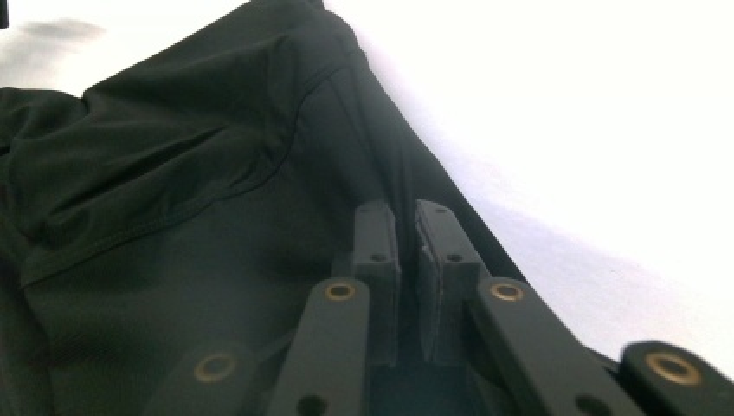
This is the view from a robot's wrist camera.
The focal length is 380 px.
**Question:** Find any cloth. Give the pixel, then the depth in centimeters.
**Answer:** (175, 198), 18.0 cm

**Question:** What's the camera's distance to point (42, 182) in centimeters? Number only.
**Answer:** 19.9

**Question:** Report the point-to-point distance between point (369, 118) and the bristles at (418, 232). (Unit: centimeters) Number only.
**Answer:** not in this picture

